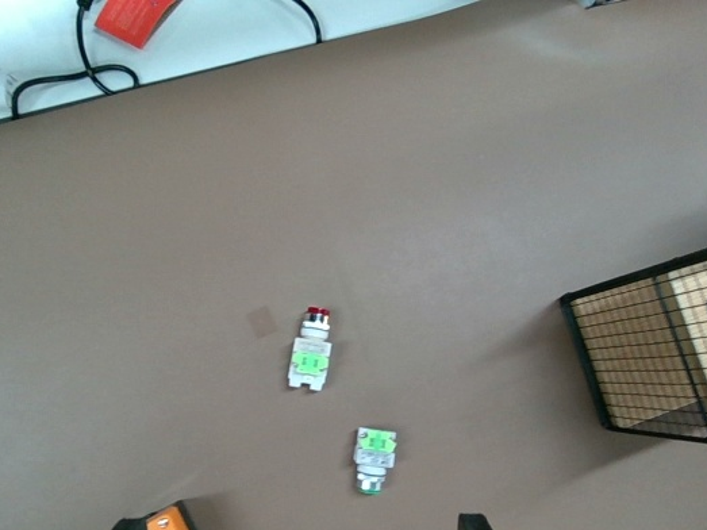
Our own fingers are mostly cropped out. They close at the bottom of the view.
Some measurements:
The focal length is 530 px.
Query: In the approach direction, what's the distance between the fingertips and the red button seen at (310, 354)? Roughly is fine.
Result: It's 37 cm.
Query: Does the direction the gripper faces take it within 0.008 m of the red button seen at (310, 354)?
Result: No
